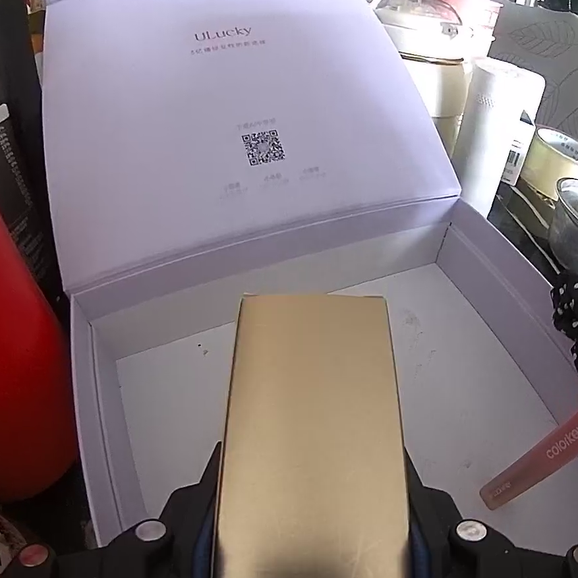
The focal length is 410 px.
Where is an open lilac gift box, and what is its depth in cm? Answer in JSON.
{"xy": [526, 272], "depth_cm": 18.9}
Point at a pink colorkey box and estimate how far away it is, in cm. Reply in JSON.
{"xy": [566, 437], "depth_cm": 11.1}
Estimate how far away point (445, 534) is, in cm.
7.9
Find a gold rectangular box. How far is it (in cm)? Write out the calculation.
Location: (312, 470)
Endpoints: (219, 481), (407, 481)
Apparent size = 407 - 219 = 188 px
Physical size ≈ 4.4 cm
Distance from the camera = focal length * physical size / apparent size = 410 * 4.4 / 188 = 9.6 cm
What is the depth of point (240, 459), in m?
0.092
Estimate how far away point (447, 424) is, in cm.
19.3
